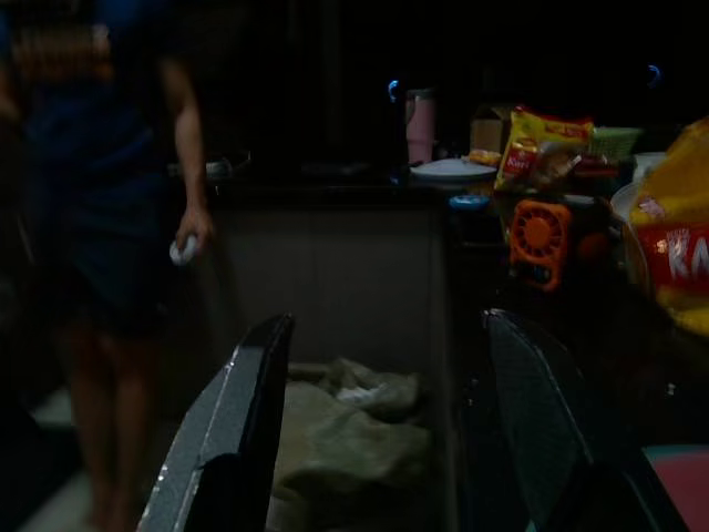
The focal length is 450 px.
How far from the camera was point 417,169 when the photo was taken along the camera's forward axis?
105.6 cm

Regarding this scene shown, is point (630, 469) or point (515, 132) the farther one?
point (515, 132)

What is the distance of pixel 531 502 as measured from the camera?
0.262 feet

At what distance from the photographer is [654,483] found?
0.206 feet

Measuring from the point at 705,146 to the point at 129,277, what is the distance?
0.980 m

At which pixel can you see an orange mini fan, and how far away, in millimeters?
(542,238), 426 millimeters

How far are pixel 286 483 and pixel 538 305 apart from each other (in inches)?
21.47

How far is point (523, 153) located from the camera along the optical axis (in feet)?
2.771

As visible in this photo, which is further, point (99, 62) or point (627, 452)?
point (99, 62)

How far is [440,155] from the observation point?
1112 millimetres

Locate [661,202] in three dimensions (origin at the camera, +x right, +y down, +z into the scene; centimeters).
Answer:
(26.3, -4.7, 37.9)

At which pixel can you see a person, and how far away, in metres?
[112, 223], 0.917 metres

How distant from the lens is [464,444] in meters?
0.242

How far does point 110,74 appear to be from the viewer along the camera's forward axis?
84.2cm

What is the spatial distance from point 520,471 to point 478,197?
698mm

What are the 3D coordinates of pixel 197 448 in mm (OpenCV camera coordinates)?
(-23, 28, 66)

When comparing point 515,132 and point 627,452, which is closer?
point 627,452

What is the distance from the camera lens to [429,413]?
918 millimetres

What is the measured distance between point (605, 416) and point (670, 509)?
0.014 m
